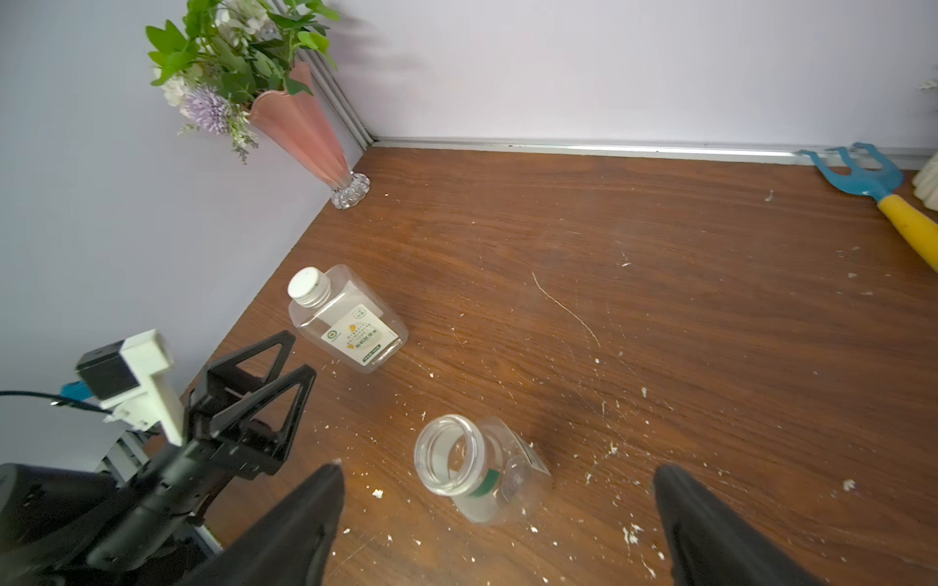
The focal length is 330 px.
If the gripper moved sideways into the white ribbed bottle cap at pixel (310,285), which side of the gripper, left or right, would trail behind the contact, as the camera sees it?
right

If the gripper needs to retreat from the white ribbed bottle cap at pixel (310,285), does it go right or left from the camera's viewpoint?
right

